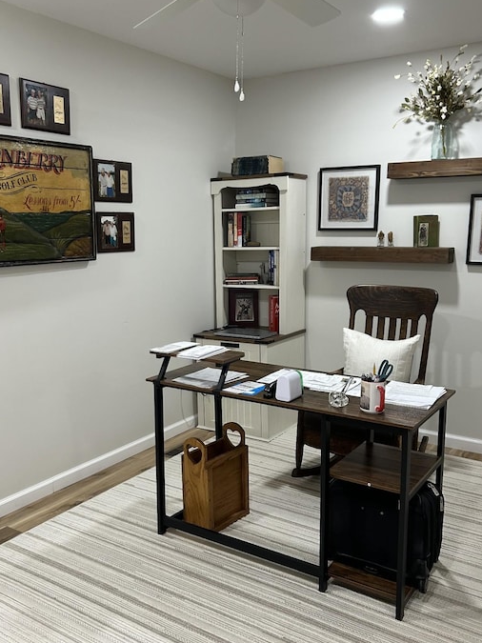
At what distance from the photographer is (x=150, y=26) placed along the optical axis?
329 cm

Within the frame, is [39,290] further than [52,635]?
Yes

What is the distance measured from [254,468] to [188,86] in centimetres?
261

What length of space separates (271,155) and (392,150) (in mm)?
935

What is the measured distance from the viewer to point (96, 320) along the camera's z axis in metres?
3.60

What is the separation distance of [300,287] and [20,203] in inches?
83.3

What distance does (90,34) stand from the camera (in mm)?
3416

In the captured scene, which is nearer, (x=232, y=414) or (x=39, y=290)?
(x=39, y=290)

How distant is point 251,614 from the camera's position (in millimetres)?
2338

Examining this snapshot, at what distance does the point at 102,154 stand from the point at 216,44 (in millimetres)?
963

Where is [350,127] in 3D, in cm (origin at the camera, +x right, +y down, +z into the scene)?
(75, -134, 419)

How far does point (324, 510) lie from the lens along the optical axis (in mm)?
2407

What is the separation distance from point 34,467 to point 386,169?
9.54ft

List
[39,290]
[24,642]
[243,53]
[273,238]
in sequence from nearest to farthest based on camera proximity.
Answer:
[24,642]
[39,290]
[243,53]
[273,238]

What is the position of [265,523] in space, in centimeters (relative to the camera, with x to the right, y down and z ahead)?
(12, 103, 304)

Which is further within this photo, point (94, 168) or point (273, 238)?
point (273, 238)

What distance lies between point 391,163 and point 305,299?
1.15 meters

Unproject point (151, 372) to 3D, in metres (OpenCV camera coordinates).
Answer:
(-0.60, 0.35, 4.04)

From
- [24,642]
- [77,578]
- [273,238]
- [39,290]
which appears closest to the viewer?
[24,642]

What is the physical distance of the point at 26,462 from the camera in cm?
325

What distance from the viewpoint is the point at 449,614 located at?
235cm

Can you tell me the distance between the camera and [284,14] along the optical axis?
3115 mm

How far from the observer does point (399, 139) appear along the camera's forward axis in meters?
4.01
